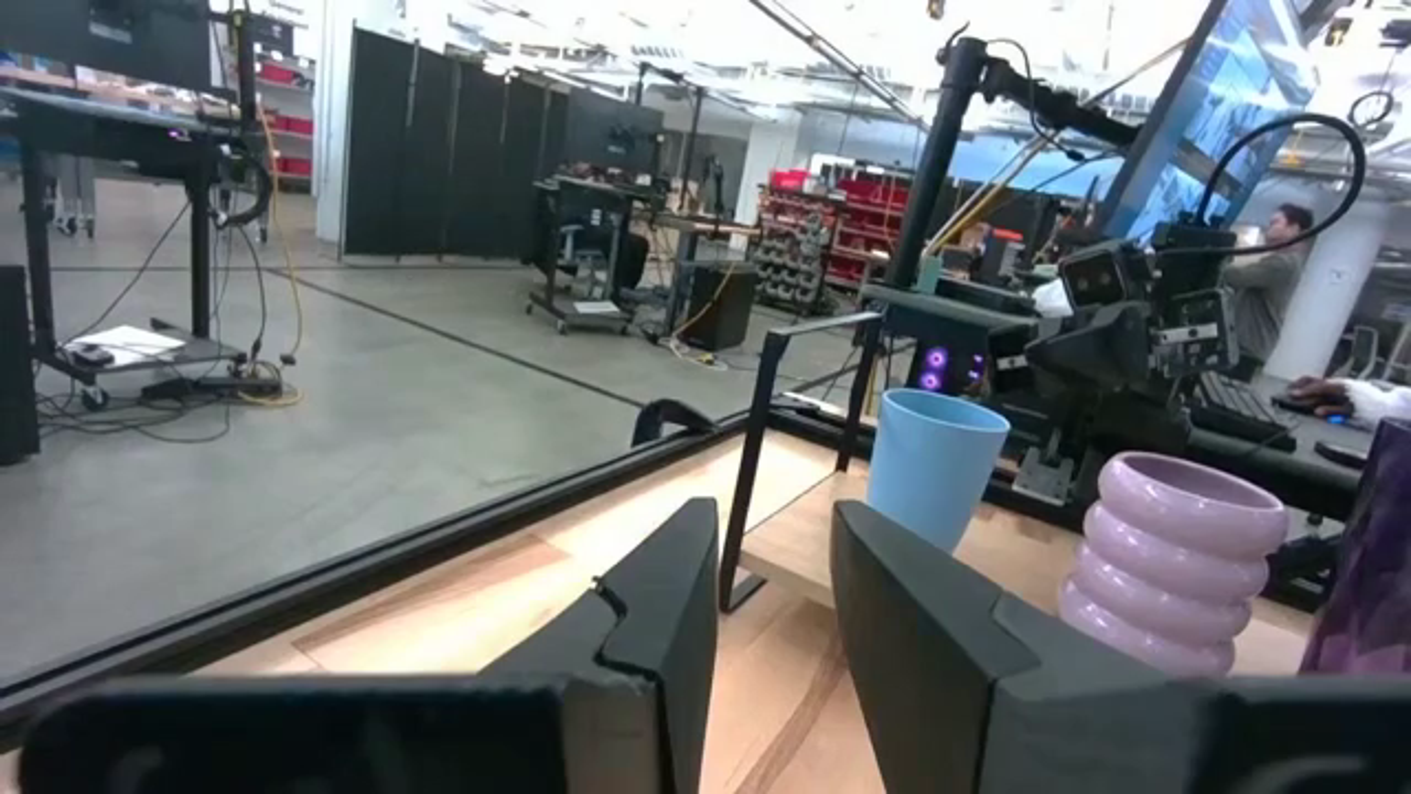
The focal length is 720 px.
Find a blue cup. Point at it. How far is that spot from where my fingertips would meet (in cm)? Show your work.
Where the fingertips would meet: at (777, 529), depth ≈ 11.0 cm
Blue cup: at (942, 433), depth ≈ 41.8 cm
Forward = object depth − fingertip depth = 41.8 − 11.0 = 30.8 cm
Right of the fingertips ≈ 12.5 cm
Down from the fingertips ≈ -0.2 cm
Distance = √(forward² + right² + down²) = √(30.8² + 12.5² + (-0.2)²) = 33.2 cm
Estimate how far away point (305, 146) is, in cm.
439.5
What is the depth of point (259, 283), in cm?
363.4
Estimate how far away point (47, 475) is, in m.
1.849
